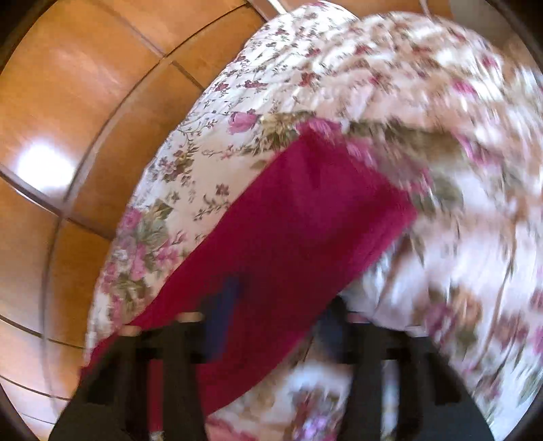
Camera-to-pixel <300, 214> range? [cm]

13.3 cm.

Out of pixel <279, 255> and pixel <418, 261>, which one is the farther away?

I'd go with pixel <279, 255>.

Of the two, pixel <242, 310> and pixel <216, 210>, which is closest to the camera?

Pixel <242, 310> is nearer the lens.

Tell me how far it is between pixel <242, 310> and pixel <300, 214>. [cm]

~7.3 cm

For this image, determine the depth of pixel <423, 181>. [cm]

Pixel <423, 181> sits about 10.8 cm away.

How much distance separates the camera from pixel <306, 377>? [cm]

Maybe 10.1 cm.

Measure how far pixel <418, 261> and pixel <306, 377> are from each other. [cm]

About 9.4 cm.

